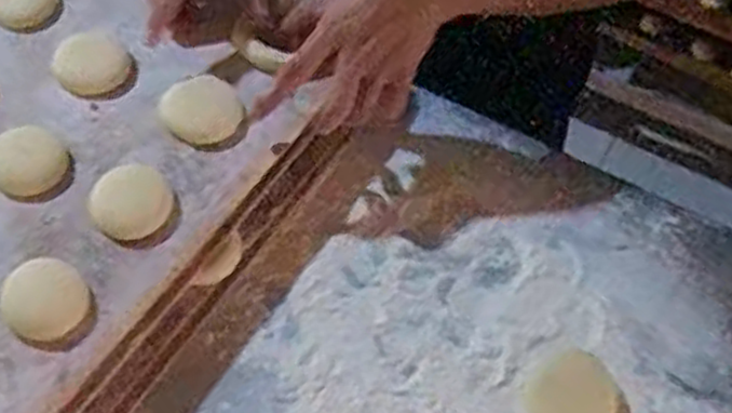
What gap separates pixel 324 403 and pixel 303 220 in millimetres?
152

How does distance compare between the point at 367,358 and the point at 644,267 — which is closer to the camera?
the point at 367,358

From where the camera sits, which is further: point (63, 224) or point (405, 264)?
point (405, 264)

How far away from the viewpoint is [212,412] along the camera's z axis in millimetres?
552

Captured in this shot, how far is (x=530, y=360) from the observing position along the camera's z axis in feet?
1.997

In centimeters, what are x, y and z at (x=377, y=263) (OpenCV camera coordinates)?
(0.7, 4.4, 64.2)

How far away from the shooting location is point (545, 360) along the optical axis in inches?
24.02

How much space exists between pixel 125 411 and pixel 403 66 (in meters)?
0.329

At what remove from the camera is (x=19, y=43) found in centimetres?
64.8

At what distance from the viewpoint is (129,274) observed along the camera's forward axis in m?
0.532

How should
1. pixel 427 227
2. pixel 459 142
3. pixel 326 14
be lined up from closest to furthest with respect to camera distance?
pixel 326 14 → pixel 427 227 → pixel 459 142

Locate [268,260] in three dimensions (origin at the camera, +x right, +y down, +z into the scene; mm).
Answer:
(-77, 42, 626)

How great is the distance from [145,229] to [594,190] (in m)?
0.388

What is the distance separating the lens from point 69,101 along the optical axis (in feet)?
2.005

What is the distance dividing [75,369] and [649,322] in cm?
42.1

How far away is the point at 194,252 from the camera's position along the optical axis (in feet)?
1.838

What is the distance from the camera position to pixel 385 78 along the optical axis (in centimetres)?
62.6

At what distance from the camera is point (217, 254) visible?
585 mm

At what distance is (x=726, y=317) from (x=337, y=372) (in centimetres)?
30.2

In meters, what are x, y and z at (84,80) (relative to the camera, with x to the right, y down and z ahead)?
(-0.228, -0.103, 0.621)

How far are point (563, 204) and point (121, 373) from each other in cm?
38.8

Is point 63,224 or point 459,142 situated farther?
point 459,142

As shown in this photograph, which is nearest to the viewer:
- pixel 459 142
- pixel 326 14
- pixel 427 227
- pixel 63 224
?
pixel 63 224
